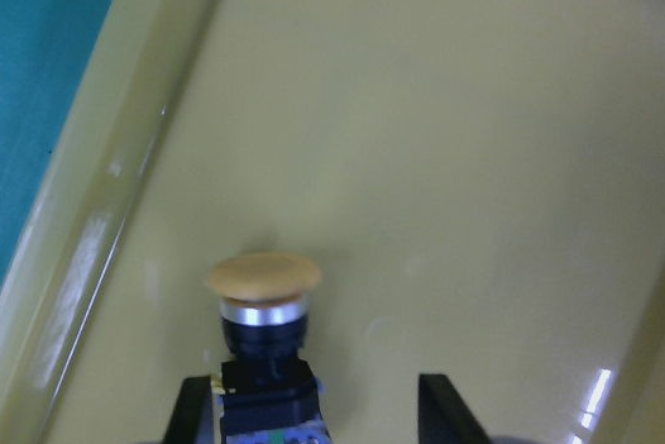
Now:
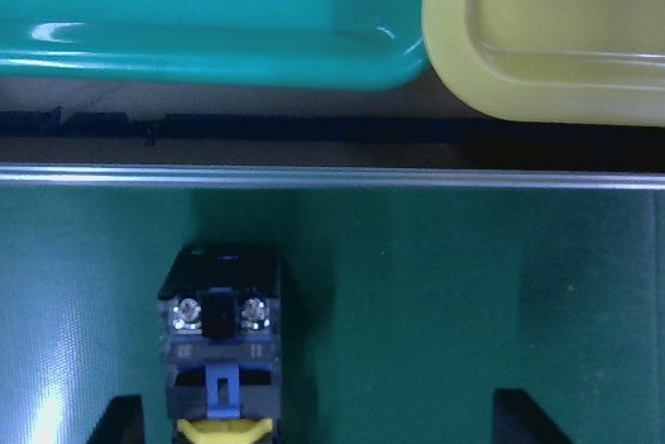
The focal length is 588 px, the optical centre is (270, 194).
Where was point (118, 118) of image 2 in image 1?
out of view
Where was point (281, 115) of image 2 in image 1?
out of view
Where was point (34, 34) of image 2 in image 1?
out of view
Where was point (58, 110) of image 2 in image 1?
out of view
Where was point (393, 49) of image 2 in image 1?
out of view
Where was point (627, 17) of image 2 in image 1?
out of view
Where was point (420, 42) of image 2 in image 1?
out of view
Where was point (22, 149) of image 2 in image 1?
out of view
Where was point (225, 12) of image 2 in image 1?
out of view
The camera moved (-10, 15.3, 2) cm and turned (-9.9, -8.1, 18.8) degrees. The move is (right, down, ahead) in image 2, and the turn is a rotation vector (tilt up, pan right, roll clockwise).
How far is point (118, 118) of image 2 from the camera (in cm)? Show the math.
Same point in image 1: out of view, so can't triangulate
Depth ≈ 23.0 cm
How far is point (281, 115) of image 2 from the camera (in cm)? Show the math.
Same point in image 1: out of view, so can't triangulate
Depth ≈ 22.9 cm
